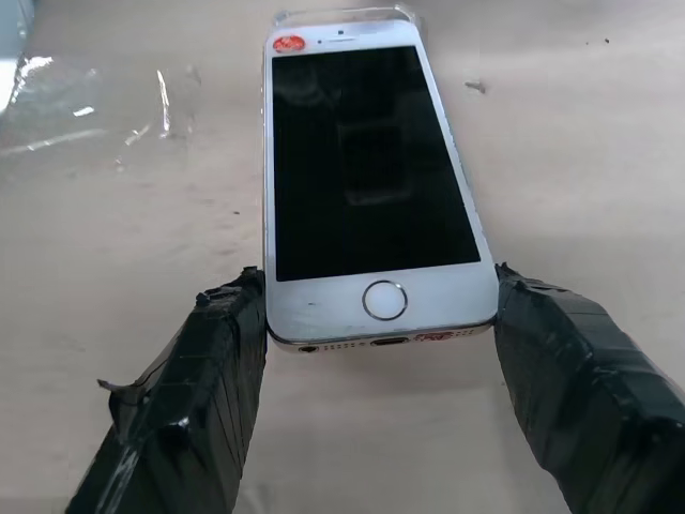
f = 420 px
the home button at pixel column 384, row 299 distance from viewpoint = 97mm.
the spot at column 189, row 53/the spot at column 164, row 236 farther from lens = The spot at column 189, row 53.
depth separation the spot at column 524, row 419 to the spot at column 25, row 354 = 36mm.
